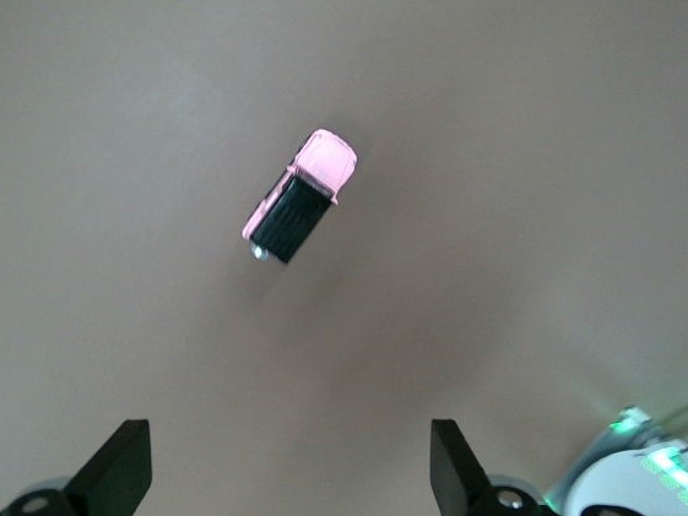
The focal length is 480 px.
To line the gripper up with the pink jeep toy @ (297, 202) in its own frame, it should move 0.012 meters left and 0.079 meters up.
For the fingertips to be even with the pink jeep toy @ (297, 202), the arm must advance 0.273 meters.
